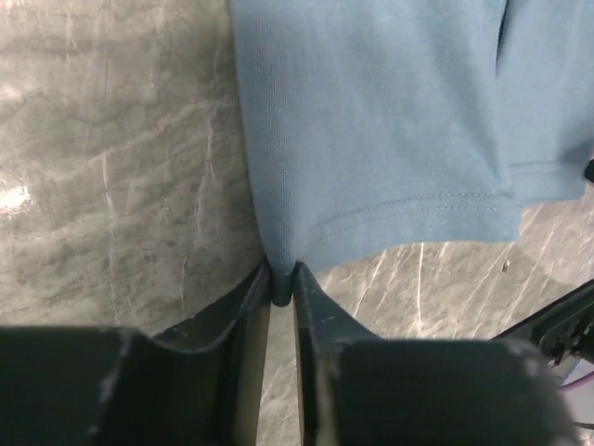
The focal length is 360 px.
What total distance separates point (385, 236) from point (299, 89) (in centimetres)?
8.2

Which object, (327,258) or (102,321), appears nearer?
(102,321)

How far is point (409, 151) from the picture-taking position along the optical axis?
162 millimetres

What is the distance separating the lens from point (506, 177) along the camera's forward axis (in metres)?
0.176

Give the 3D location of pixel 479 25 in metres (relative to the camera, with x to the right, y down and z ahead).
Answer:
(0.077, -0.084, 0.151)

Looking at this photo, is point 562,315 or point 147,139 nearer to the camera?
point 147,139

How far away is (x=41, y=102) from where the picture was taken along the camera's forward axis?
9.5 centimetres

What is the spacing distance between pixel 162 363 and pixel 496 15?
0.629 ft

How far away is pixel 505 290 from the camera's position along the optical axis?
27.6cm

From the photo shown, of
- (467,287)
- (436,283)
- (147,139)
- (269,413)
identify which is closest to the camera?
(147,139)

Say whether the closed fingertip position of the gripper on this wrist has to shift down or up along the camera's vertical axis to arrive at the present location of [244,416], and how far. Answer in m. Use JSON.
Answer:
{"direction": "down", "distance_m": 0.026}

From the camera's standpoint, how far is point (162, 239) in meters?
0.126

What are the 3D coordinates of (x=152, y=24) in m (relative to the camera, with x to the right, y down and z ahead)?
(-0.040, -0.056, 0.101)

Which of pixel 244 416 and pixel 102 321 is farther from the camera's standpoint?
pixel 102 321

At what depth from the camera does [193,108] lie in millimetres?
115

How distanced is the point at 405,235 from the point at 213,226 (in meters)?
0.095

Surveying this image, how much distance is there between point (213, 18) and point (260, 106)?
0.029 meters

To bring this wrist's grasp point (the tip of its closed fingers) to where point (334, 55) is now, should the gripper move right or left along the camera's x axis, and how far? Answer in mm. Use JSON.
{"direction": "right", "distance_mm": 20}

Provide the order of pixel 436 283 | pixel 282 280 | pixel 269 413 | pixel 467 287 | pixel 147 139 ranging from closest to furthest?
pixel 147 139, pixel 282 280, pixel 269 413, pixel 436 283, pixel 467 287

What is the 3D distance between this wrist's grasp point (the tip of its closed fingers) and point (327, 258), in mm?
25

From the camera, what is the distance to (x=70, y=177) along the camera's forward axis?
4.13 inches

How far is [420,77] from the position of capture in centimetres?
15.0

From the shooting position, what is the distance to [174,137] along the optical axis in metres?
0.115

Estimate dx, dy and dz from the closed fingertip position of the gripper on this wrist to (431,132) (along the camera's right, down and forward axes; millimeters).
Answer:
(66, -59, 12)

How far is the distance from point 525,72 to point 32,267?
0.233 metres

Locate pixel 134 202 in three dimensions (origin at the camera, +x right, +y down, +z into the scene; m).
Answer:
(-0.052, -0.007, 0.116)

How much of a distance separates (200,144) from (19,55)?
5.1 cm
